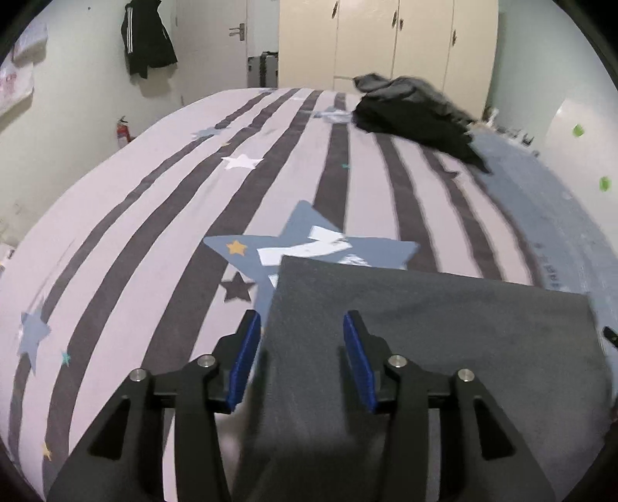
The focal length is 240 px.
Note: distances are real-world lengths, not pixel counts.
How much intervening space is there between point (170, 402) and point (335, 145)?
1.482ft

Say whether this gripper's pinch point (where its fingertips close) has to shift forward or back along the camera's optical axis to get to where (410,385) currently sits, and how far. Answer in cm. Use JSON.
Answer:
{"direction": "back", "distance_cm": 6.9}

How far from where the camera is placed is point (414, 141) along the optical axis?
0.468 meters

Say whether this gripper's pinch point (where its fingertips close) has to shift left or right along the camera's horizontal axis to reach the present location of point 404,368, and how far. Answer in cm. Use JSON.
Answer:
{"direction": "right", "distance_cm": 3.6}

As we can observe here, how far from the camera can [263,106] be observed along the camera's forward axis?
2.101ft

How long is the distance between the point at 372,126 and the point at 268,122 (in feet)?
0.826

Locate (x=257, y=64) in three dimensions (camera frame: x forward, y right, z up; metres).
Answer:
(1.324, -0.336, 1.382)

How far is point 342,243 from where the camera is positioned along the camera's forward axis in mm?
235

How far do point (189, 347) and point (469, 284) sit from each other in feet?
0.784

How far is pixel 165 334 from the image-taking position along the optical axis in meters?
0.158

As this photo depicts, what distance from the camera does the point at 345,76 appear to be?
4.094 ft

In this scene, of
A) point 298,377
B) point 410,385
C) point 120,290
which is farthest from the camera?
point 120,290

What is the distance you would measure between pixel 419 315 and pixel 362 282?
0.052 m

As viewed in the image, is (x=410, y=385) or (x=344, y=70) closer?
(x=410, y=385)

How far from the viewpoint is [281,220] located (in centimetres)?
25.6

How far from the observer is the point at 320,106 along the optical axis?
25.42 inches

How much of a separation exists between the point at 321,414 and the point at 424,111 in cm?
60.8

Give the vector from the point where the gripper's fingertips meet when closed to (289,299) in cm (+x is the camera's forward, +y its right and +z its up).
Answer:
(3.8, -0.9, 0.1)

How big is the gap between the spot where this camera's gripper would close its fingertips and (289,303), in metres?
0.037

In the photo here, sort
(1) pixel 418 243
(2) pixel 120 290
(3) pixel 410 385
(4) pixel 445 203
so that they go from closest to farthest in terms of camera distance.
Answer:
(3) pixel 410 385
(2) pixel 120 290
(1) pixel 418 243
(4) pixel 445 203

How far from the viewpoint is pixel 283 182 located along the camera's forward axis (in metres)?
0.312

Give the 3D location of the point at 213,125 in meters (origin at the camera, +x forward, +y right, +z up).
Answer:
(0.522, -0.230, 0.329)

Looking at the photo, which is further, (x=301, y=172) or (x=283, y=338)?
(x=301, y=172)

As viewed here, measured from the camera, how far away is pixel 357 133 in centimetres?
48.3

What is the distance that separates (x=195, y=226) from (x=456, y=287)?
0.270 m

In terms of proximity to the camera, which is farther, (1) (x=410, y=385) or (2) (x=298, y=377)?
(2) (x=298, y=377)

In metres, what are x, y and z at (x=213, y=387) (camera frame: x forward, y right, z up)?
(0.065, -0.029, -0.044)
